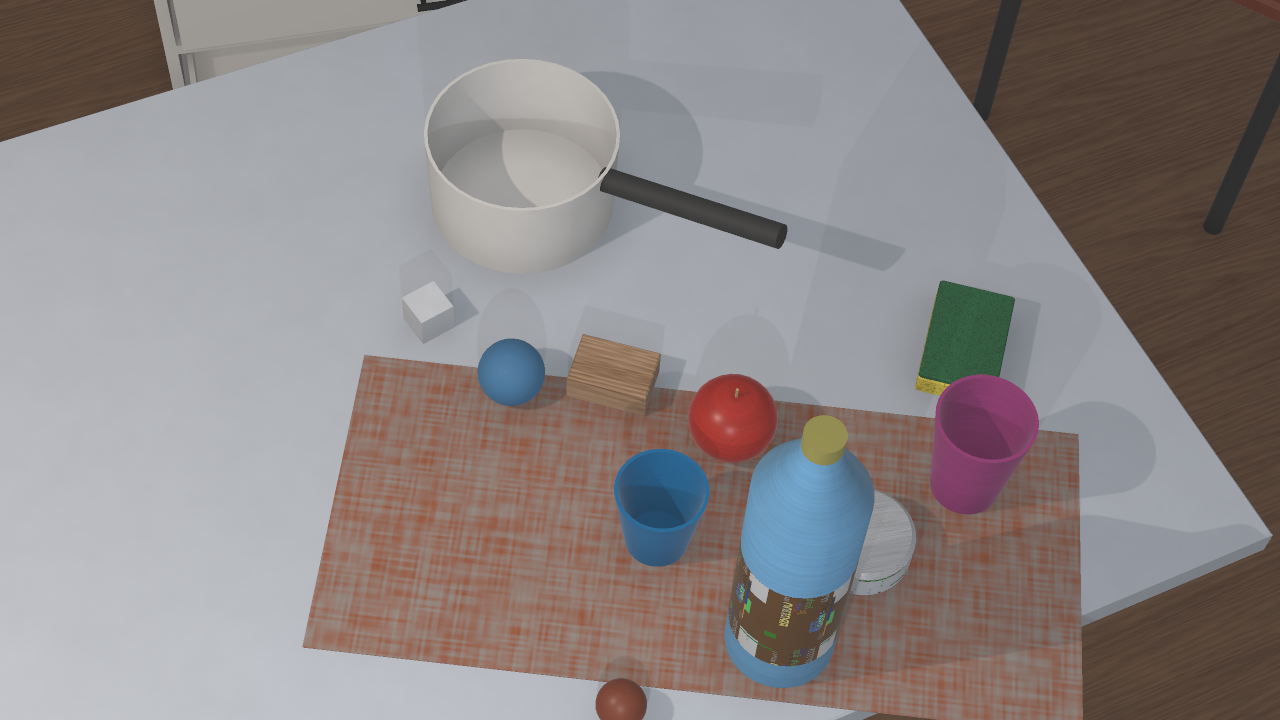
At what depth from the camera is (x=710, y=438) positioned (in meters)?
1.704

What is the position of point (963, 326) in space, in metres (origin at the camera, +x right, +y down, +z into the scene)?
(0.279, -0.029, 1.803)

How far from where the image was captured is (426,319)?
1777mm

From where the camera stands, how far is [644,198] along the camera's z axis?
5.830 feet

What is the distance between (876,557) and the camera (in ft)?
5.463

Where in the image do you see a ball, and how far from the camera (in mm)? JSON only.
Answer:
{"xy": [621, 700], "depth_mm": 1584}

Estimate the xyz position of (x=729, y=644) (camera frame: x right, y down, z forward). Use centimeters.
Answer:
(7.0, 22.3, 164.0)

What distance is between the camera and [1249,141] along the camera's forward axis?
285.5 cm

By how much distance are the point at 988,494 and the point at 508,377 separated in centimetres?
40.4

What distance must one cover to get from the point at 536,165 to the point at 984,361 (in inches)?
17.56

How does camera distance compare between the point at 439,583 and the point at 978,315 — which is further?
the point at 978,315

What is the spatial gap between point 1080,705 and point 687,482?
355 mm

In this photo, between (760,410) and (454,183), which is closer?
(760,410)

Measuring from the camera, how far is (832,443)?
1.398 metres

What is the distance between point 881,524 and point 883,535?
1.0 centimetres

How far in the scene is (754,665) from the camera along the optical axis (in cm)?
161.9

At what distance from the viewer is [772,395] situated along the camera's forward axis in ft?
5.865

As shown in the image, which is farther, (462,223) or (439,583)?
(462,223)
